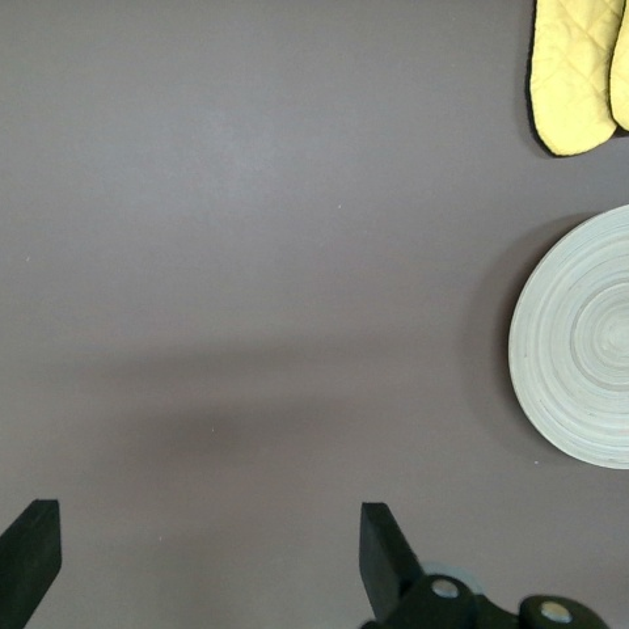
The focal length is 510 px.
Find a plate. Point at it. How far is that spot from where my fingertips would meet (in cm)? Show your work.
Where the fingertips would meet: at (213, 512), depth ≈ 16.4 cm
Plate: at (586, 321), depth ≈ 56.3 cm
Forward = object depth − fingertip depth = 56.3 − 16.4 = 39.9 cm
Right of the fingertips ≈ 39.2 cm
Down from the fingertips ≈ -6.0 cm
Straight-line distance = √(forward² + right² + down²) = √(39.9² + 39.2² + (-6.0)²) = 56.3 cm
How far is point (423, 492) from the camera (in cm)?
60.7
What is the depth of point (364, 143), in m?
0.539
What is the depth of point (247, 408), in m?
0.584
